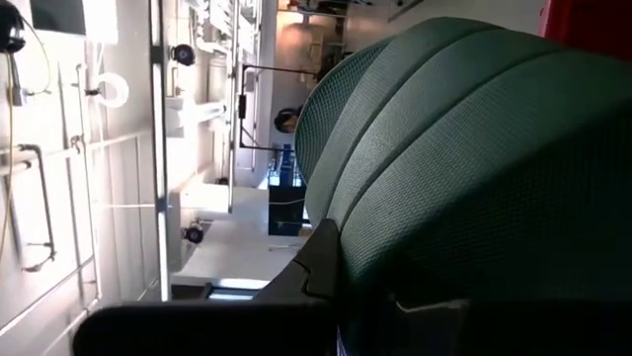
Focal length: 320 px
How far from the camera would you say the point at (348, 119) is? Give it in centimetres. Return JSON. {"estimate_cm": 11.0}
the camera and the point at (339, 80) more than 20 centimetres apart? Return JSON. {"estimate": false}
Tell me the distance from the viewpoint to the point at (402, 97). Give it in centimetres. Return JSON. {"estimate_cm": 9.1}
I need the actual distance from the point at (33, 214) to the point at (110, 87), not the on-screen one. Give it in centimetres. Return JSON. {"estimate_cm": 126.8}
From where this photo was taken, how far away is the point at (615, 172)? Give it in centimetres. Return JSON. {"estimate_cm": 7.0}
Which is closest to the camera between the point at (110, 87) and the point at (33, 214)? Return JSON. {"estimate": "point at (33, 214)"}
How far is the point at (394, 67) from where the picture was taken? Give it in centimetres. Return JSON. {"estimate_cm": 10.1}
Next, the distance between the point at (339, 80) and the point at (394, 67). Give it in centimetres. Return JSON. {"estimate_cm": 2.9}
